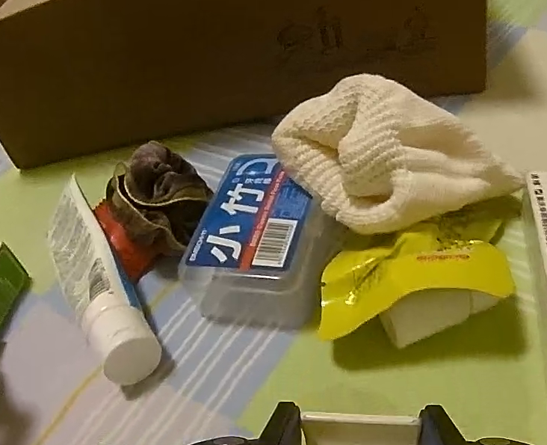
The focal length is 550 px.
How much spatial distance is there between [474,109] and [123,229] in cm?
21.3

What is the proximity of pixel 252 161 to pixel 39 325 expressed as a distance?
0.469 ft

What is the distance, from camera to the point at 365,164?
0.23m

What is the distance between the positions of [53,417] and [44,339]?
49 mm

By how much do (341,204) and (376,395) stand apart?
83mm

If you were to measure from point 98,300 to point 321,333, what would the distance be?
3.97 inches

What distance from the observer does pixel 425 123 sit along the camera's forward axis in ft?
0.74

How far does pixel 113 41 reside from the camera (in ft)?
1.04

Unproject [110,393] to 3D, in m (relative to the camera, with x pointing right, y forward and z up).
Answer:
(-0.076, 0.237, -0.075)

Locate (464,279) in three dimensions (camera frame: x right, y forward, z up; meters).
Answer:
(0.069, 0.194, -0.020)

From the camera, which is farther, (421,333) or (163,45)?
(163,45)

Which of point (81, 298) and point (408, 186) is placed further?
point (81, 298)

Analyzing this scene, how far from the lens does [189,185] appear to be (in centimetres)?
26.6

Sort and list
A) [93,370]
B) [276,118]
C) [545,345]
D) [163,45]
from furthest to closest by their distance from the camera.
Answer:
[276,118] > [163,45] > [93,370] > [545,345]

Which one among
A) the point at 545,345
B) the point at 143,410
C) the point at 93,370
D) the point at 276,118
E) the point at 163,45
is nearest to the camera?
the point at 545,345

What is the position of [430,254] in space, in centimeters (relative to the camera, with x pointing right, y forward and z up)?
(6.2, 21.4, -1.2)

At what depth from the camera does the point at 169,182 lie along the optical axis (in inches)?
10.59

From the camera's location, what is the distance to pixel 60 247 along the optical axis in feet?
0.99

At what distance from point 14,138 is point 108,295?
20.2cm

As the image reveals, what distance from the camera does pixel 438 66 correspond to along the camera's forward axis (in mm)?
317

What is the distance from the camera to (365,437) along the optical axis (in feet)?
0.43

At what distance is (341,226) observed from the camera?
264 millimetres
